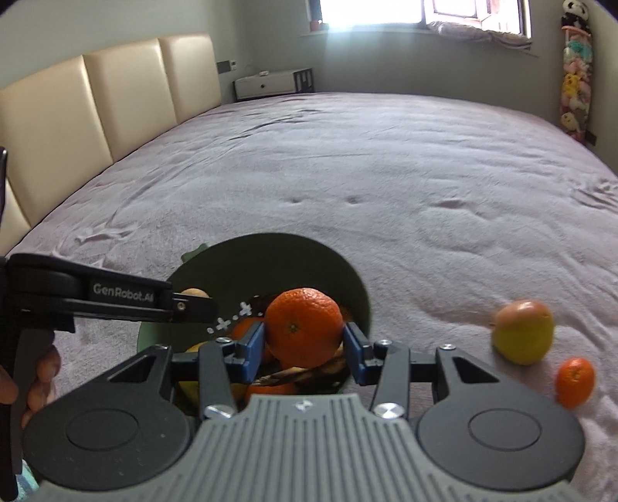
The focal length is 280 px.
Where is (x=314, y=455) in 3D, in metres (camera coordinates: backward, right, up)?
(-0.045, 0.002, -0.036)

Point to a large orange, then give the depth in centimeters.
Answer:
(304,327), 12.9 centimeters

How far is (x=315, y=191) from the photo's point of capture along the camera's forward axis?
0.53 m

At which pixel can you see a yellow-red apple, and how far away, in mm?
(522, 332), 204 mm

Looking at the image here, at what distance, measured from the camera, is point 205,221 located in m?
0.49

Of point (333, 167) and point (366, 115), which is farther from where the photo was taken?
point (366, 115)

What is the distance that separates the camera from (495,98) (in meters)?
1.57

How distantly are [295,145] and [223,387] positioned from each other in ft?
2.52

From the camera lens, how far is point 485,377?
6.8cm

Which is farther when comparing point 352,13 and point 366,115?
point 352,13

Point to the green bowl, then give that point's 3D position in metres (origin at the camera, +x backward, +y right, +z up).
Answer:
(350, 280), at (-0.241, 0.038, -0.017)

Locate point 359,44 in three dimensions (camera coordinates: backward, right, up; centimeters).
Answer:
(-170.9, 40.9, 161.8)

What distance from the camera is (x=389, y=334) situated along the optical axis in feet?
0.91

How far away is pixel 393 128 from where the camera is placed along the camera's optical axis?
2.612 feet

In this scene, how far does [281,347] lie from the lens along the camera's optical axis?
0.13m

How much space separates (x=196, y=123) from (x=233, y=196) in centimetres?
97.1

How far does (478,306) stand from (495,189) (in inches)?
12.49

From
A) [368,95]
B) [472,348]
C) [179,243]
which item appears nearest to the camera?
[472,348]

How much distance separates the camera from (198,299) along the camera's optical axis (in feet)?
0.56

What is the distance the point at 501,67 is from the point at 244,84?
6.392 ft
